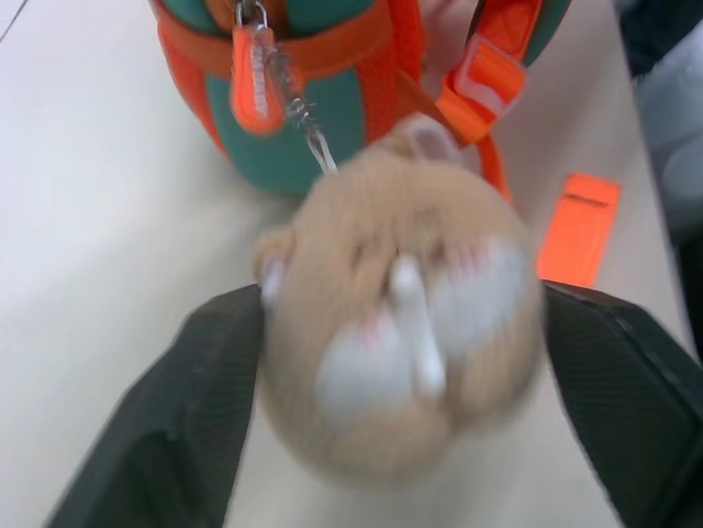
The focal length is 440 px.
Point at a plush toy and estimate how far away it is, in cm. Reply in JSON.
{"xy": [401, 288], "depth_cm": 8.1}
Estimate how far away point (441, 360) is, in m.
0.08
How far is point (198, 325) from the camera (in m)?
0.07
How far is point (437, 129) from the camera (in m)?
0.11
